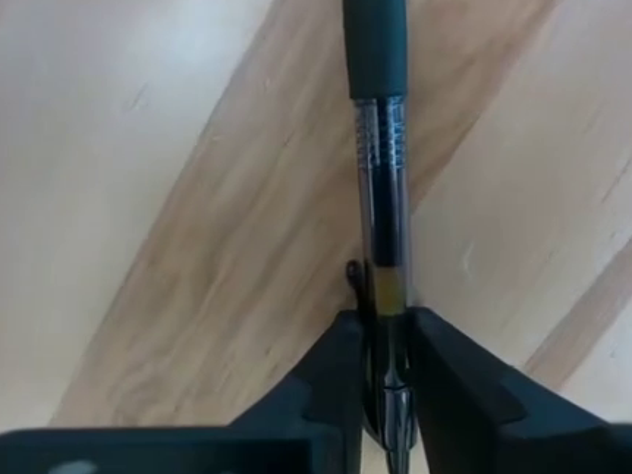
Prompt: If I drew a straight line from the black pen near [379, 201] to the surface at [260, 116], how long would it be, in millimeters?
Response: 24 mm.

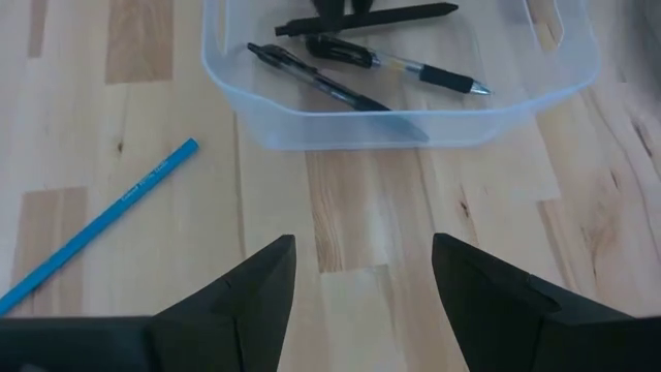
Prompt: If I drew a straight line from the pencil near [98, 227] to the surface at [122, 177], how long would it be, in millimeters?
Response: 34 mm.

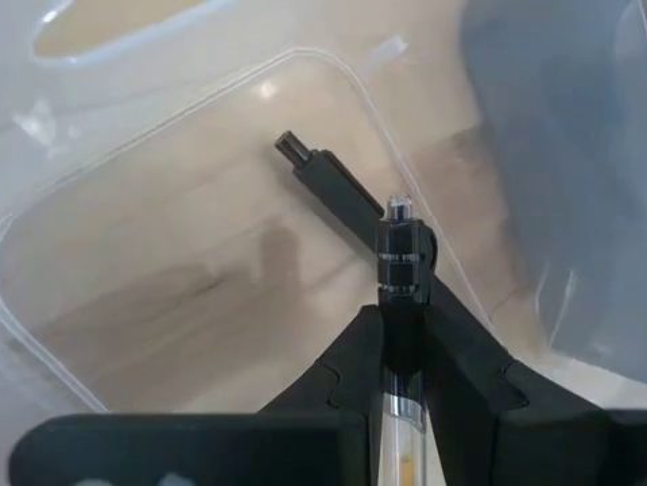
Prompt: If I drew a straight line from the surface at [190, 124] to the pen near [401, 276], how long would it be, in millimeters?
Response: 71 mm.

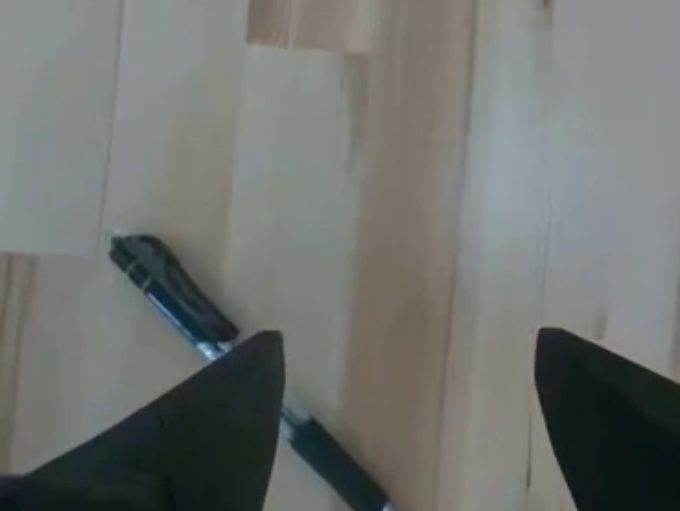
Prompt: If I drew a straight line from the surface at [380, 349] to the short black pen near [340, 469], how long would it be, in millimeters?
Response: 42 mm.

